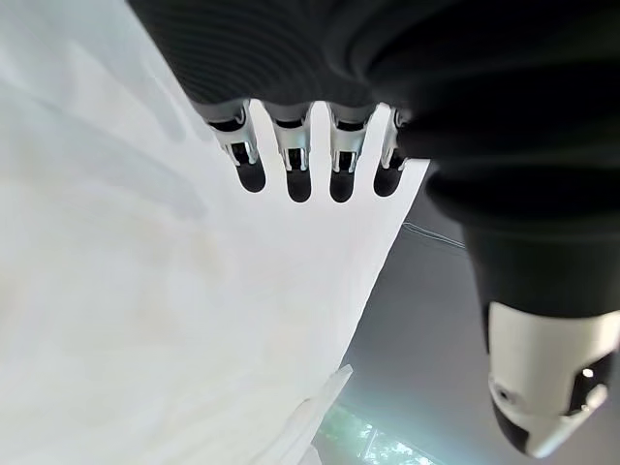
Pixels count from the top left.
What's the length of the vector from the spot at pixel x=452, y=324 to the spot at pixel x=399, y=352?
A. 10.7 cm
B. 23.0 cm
B.
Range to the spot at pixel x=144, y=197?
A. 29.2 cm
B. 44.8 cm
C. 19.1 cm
C.
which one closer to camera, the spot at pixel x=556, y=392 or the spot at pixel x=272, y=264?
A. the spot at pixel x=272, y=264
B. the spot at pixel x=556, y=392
B.
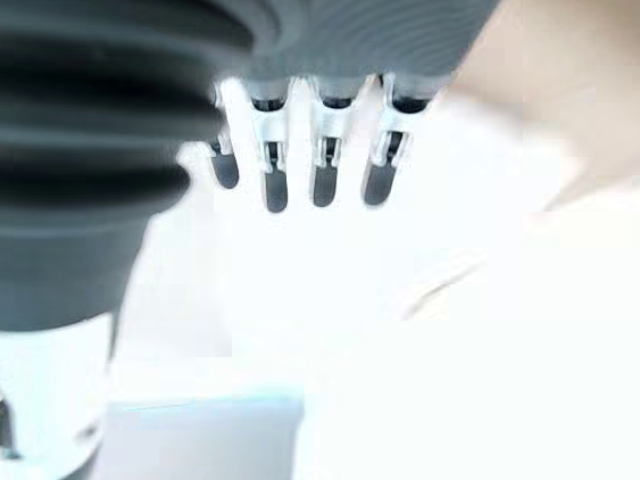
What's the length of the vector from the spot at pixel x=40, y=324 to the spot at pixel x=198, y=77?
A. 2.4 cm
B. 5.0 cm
B.
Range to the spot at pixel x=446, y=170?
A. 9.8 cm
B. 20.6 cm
B.
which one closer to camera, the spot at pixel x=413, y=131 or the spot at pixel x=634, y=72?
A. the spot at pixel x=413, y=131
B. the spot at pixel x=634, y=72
A.
